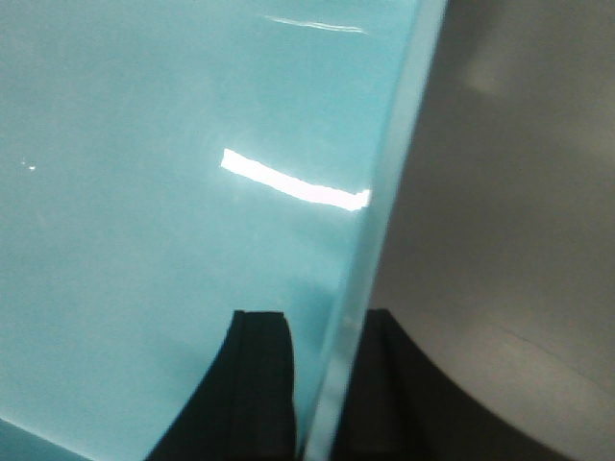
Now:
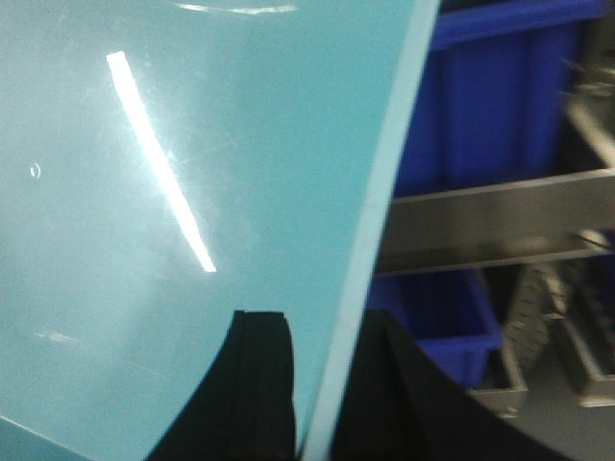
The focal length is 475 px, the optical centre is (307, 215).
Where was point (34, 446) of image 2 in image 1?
[23, 440]
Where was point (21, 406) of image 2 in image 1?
[9, 400]
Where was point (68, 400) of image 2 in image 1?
[57, 394]
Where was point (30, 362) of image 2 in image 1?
[17, 355]
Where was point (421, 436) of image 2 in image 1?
on the gripper
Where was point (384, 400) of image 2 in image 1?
on the gripper
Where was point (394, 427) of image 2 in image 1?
on the gripper
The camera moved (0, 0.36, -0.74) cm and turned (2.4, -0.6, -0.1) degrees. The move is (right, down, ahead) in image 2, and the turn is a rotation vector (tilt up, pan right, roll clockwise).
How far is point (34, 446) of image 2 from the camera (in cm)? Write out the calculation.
In image 1: (23, 440)
Lens distortion: small
With the camera's turn undone = (23, 440) rotated by (-2.4, 0.6, 0.1) degrees = (23, 463)
Parallax in y = 463 - 446 = 17 px
Pixels from centre = 463 - 215 = 248 px
Depth = (focal length · move down - pixels from centre · move ahead) / parallax = (475 · 0.36 - 248 · (-0.74)) / 17 = (171 - (-183.52)) / 17 = 354.52 / 17 = 20.9 cm
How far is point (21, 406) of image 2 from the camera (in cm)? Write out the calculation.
In image 1: (9, 400)
Lens distortion: small
With the camera's turn undone = (9, 400) rotated by (-2.4, 0.6, 0.1) degrees = (10, 421)
Parallax in y = 421 - 406 = 15 px
Pixels from centre = 421 - 215 = 206 px
Depth = (focal length · move down - pixels from centre · move ahead) / parallax = (475 · 0.36 - 206 · (-0.74)) / 15 = (171 - (-152.44)) / 15 = 323.44 / 15 = 21.6 cm
